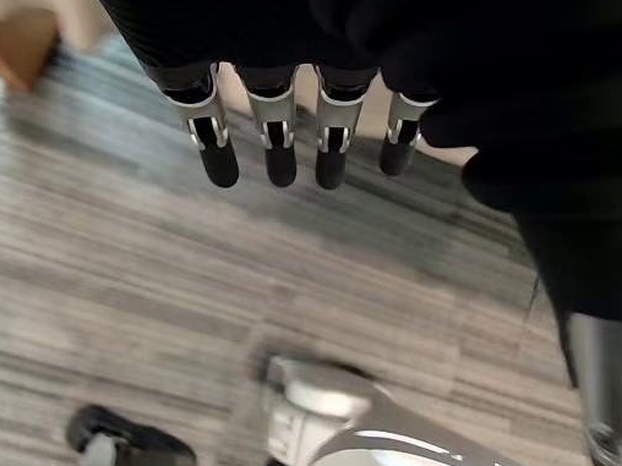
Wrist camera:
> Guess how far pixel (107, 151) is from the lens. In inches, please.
approx. 23.5 in
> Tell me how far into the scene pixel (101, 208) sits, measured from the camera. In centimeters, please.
approx. 58.8 cm
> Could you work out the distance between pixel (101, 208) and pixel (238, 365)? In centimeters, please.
approx. 32.9 cm
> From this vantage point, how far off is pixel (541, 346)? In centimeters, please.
approx. 69.5 cm
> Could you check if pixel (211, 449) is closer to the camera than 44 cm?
nope
